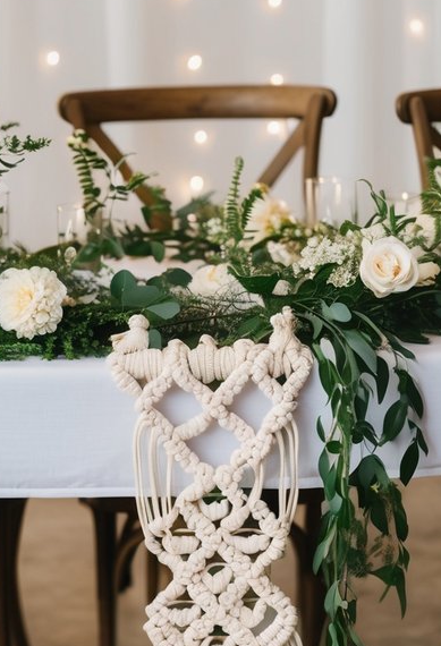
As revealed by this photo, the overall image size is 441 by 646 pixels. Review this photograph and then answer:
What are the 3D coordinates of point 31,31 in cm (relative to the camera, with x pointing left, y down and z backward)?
(54, -83, -367)

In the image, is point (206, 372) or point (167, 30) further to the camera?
point (167, 30)

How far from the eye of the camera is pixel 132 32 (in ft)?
11.9

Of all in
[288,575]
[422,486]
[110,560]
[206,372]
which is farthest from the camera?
[422,486]

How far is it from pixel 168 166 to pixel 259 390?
238 cm

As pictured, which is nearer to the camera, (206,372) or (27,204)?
(206,372)

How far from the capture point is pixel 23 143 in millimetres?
1636

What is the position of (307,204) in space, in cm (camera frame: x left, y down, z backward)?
(-13, -18, -196)

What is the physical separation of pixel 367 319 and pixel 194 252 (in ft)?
2.25

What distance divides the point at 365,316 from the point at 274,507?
22.2 inches

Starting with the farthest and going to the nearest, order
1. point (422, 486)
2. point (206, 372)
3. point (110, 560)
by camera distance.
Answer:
point (422, 486) > point (110, 560) > point (206, 372)

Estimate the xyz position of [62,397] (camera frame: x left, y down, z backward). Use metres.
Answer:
(0.18, 0.08, -1.48)

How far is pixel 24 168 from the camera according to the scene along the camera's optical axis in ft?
12.1

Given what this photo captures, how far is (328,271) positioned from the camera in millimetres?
1549

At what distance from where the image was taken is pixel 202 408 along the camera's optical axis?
4.79 ft

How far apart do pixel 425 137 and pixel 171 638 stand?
1326 mm

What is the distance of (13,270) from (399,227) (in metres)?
0.48

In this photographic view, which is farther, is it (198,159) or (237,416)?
(198,159)

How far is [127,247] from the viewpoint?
2.08 m

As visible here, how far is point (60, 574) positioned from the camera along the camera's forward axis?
299 centimetres

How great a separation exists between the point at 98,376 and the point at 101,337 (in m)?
0.11

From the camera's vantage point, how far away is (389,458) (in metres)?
1.51

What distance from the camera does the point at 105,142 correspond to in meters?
2.71
